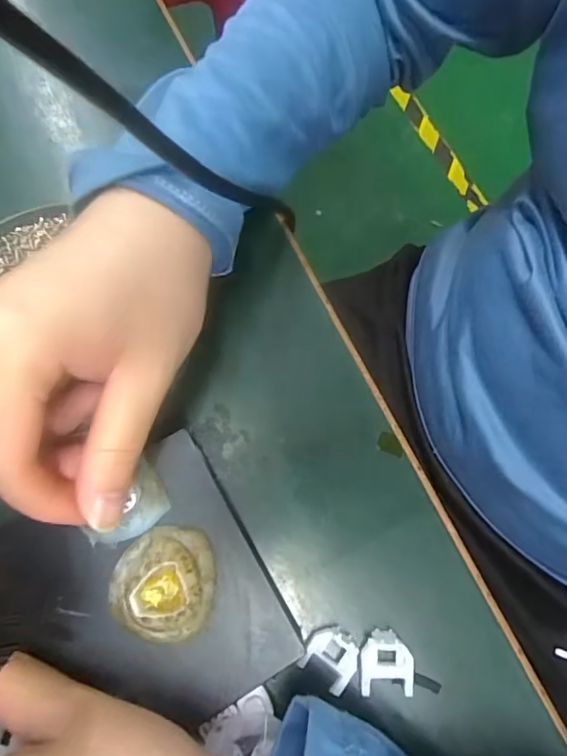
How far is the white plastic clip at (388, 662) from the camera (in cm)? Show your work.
Edges: (369, 636), (369, 696)
Actual span ≈ 2.5 cm
Span in the image = 696 - 636 = 60 px
Focal length ≈ 490 px
Depth = focal length · actual span / span in the image = 490 · 2.5 / 60 = 20.4 cm
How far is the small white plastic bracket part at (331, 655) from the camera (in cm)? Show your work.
Edges: (333, 625), (302, 669)
Actual span ≈ 2.2 cm
Span in the image = √((333 - 302)² + (669 - 625)²) = 54 px
Depth = focal length · actual span / span in the image = 490 · 2.2 / 54 = 20.0 cm
